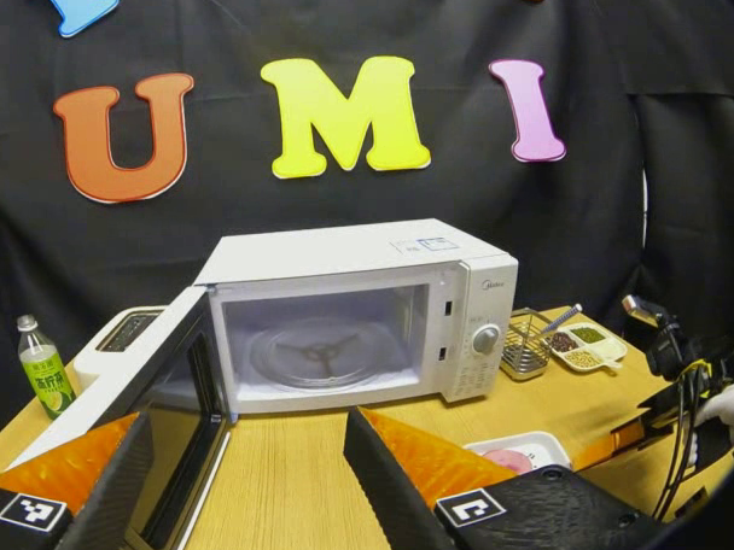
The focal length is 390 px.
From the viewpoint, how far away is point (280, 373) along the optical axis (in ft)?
1.742

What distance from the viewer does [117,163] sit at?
602 mm

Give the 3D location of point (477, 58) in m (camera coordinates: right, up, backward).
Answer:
(0.298, 0.549, -0.747)

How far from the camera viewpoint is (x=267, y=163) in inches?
27.63

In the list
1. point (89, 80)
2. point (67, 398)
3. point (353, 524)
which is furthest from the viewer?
point (89, 80)

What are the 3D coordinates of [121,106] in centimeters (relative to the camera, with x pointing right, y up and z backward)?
(-45.8, 37.9, -57.1)

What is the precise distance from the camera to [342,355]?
0.576m

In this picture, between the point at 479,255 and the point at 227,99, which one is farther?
the point at 227,99

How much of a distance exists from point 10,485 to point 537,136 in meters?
1.016

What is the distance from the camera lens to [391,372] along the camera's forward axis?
0.538 m

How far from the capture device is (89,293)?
633 millimetres

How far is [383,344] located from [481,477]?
506 mm

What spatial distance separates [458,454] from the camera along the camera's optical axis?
0.373 feet

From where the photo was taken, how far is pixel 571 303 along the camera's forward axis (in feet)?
3.218

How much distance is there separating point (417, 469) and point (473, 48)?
3.080ft

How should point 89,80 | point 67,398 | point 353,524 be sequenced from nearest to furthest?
point 353,524 → point 67,398 → point 89,80

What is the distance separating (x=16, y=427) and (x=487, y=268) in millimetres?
708

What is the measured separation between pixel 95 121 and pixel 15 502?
2.583ft

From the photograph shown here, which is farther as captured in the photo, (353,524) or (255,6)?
(255,6)

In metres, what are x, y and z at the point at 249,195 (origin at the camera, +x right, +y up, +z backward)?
(-0.224, 0.175, -0.707)

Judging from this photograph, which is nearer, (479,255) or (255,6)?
(479,255)

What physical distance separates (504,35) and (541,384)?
33.84 inches

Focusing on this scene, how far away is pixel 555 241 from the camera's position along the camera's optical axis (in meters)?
0.909
